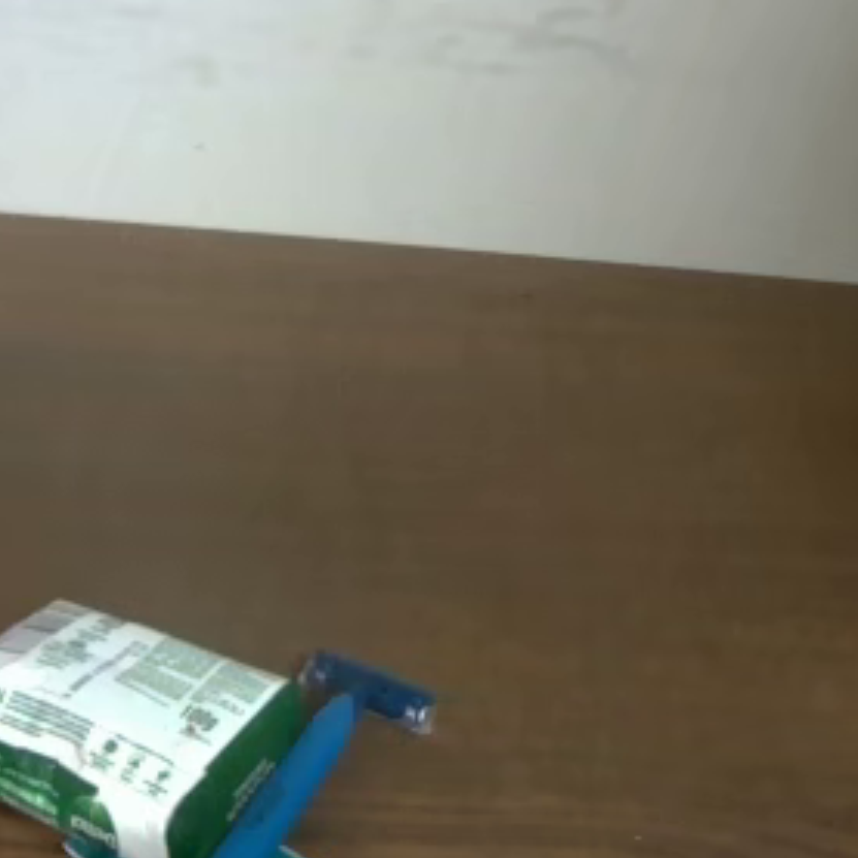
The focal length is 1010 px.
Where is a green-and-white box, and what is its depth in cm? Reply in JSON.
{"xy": [122, 732], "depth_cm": 24.7}
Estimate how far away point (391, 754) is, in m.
0.29
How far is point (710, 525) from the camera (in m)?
0.41
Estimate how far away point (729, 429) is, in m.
0.48
